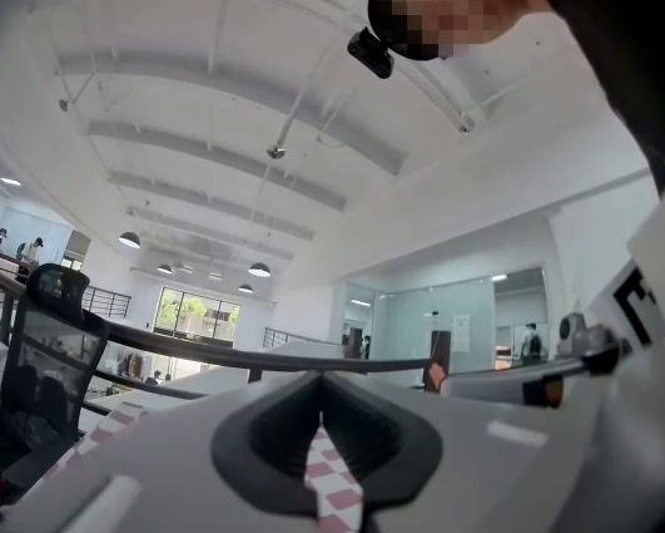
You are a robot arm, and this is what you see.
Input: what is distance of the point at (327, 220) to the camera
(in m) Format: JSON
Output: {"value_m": 4.430}
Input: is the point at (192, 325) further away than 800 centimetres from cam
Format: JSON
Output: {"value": false}
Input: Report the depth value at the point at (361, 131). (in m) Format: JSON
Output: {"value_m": 2.256}
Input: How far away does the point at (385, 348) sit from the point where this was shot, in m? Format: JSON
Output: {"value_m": 4.282}
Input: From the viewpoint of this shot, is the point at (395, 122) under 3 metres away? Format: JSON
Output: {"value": true}
